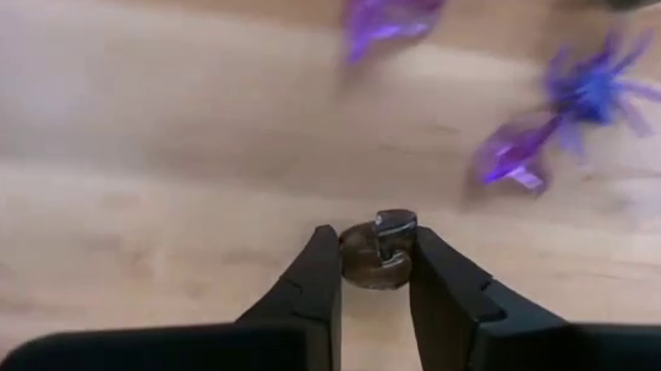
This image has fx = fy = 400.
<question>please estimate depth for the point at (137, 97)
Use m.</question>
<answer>0.102</answer>
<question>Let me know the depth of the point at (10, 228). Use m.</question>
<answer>0.113</answer>
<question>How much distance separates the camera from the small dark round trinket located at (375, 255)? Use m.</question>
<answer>0.103</answer>
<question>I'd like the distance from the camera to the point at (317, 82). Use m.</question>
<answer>0.101</answer>
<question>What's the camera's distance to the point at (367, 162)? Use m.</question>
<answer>0.107</answer>
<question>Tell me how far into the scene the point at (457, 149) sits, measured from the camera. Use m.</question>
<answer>0.106</answer>
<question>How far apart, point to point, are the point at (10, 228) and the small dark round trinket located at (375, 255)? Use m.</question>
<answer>0.101</answer>
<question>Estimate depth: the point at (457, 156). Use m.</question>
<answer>0.107</answer>
